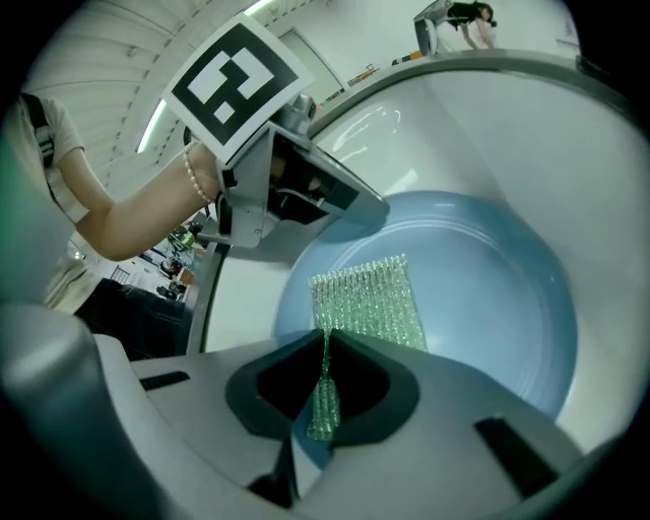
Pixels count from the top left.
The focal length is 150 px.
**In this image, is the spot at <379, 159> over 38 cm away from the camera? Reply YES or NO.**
NO

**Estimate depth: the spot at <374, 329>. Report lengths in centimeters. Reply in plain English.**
The distance from the camera to the spot at <374, 329> is 11.0 cm.

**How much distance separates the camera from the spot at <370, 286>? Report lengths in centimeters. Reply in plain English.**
Along the camera's viewing axis, the spot at <370, 286> is 11.9 cm out.

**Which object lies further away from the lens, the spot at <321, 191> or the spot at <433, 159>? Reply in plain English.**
Between the spot at <321, 191> and the spot at <433, 159>, the one lying at greater depth is the spot at <433, 159>.

